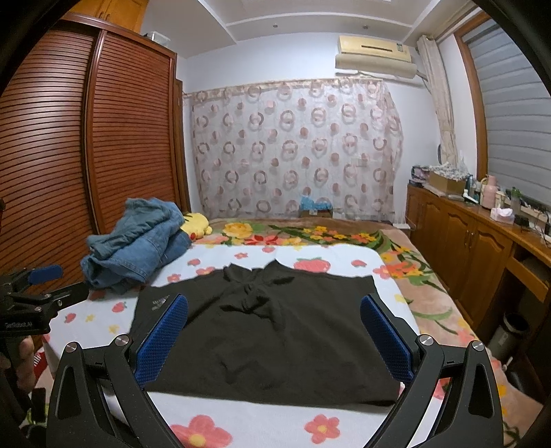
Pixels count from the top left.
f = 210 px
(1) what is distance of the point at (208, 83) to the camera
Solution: 190.9 cm from the camera.
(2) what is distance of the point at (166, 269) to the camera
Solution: 39.7 cm from the camera.
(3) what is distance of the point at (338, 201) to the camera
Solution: 207.9 cm from the camera.
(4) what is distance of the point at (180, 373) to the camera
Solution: 17.8 cm from the camera.
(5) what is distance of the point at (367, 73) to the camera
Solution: 155.3 cm from the camera.
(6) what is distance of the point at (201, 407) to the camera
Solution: 14.5 cm from the camera.
